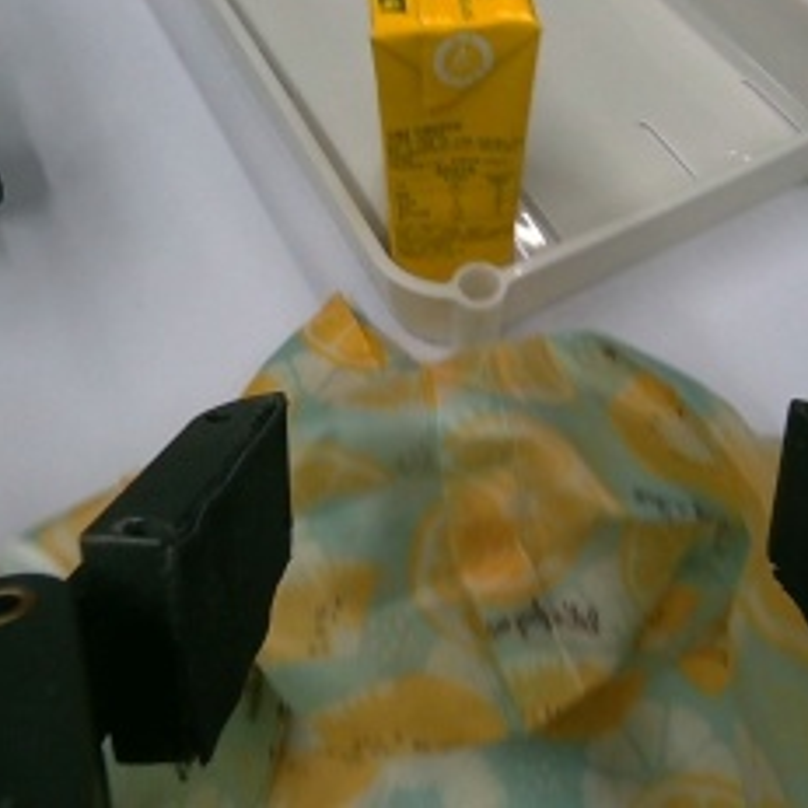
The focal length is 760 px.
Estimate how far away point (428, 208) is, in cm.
23.8
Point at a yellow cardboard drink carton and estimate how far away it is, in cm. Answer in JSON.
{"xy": [456, 26], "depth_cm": 18.5}
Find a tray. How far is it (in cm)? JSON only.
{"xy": [708, 82], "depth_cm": 32.6}
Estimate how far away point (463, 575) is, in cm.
17.2
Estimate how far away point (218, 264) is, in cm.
27.6
